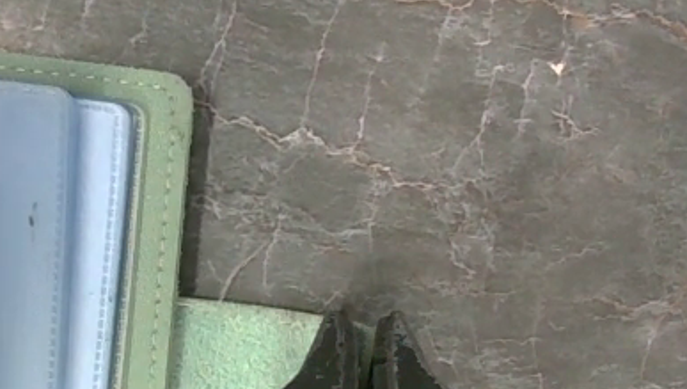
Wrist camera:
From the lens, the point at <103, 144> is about 14.2 cm away.
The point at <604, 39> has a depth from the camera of 16.0 cm.
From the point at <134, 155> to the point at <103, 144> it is 0.6 cm.
